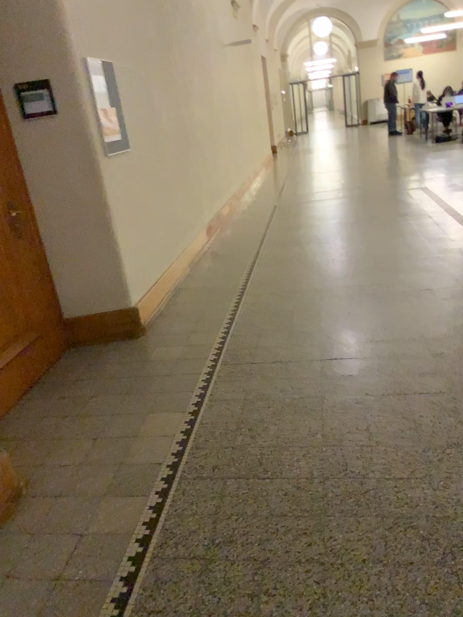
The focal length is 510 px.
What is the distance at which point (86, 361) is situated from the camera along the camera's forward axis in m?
3.36

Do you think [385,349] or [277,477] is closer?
[277,477]

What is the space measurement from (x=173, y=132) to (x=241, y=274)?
1600mm

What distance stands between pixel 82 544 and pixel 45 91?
2.55 meters

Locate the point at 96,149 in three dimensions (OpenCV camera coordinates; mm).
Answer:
(-856, -974, 3262)

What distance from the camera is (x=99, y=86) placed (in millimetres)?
3475

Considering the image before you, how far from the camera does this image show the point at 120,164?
12.1ft

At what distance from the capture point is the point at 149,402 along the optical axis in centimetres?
275

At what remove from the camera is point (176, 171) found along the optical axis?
4984mm

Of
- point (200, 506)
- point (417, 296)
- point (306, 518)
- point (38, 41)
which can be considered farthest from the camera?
point (417, 296)

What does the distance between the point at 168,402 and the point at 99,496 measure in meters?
0.72

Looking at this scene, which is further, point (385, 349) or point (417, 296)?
point (417, 296)

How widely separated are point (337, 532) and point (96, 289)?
94.0 inches

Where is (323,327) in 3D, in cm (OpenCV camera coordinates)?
(60, 17, 332)

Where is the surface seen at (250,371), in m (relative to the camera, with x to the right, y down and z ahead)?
(0.12, 0.40, 2.92)

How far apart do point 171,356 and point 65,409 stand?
0.74 metres

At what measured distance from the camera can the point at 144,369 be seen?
3.14 meters

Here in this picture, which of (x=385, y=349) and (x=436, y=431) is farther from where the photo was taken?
(x=385, y=349)

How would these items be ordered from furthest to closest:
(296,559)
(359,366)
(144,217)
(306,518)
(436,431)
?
(144,217) > (359,366) > (436,431) > (306,518) > (296,559)

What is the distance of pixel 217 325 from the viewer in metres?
3.62

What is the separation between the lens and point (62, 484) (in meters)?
2.20

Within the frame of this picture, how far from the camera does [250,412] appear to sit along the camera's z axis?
254cm

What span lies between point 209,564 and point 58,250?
238 cm
